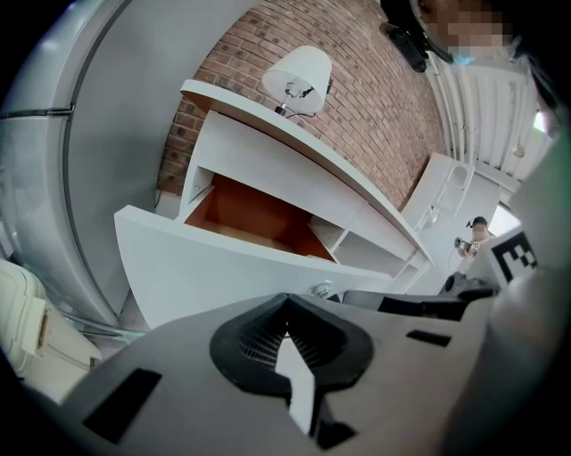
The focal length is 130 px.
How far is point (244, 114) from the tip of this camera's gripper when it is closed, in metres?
0.177

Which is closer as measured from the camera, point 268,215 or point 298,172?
point 298,172

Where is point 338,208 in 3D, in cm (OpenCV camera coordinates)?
(10.6, -3.5, 25.4)

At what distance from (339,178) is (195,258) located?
233 millimetres

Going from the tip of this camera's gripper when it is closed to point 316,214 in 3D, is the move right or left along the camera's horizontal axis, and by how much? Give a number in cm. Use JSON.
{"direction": "right", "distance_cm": 5.1}

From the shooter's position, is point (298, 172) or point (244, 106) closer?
point (244, 106)

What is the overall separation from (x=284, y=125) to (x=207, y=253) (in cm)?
13.5

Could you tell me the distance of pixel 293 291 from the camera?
112 mm

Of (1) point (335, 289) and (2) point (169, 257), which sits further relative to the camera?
(1) point (335, 289)

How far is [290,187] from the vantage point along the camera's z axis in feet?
0.697

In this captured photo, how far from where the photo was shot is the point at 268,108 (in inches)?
21.45

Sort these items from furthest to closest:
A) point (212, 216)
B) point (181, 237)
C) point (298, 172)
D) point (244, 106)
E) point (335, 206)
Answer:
point (212, 216), point (335, 206), point (298, 172), point (244, 106), point (181, 237)

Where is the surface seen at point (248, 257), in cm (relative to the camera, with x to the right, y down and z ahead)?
(-2.7, 2.3, 9.5)

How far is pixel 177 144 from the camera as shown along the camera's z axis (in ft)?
1.625

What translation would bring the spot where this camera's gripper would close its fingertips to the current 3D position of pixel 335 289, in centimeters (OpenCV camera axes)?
(3.9, 0.7, 0.7)

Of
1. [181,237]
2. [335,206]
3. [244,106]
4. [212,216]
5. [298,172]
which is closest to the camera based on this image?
[181,237]

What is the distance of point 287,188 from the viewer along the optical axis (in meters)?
0.212

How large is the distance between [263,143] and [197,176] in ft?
0.379

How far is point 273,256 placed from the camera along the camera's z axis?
0.103m

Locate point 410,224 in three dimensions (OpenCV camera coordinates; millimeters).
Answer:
(1443, -18, 1212)

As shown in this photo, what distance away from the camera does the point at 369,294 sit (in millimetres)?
100

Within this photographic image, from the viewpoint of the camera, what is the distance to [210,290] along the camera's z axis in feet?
0.306

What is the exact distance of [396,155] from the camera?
0.951 meters

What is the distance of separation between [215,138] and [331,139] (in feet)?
2.693

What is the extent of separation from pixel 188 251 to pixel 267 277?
0.061 m

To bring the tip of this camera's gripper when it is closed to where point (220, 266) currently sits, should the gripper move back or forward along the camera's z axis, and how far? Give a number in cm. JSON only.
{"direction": "back", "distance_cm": 2.0}
